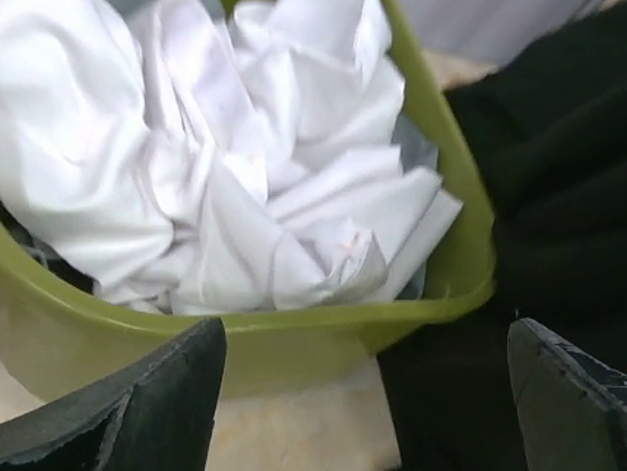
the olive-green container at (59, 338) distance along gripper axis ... 0.04 metres
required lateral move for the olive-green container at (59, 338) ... left
